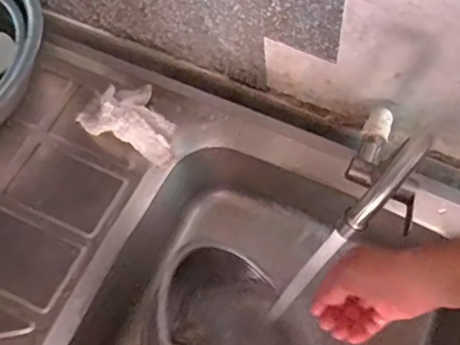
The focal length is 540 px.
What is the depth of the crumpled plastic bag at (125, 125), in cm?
71.6
